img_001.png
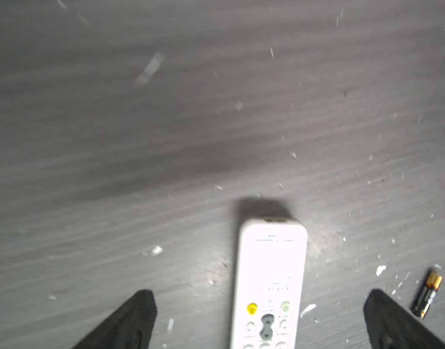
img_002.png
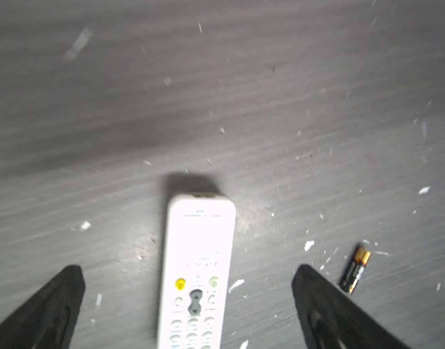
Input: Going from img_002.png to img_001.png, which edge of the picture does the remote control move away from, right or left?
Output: left
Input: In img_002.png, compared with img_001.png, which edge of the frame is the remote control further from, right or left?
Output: right
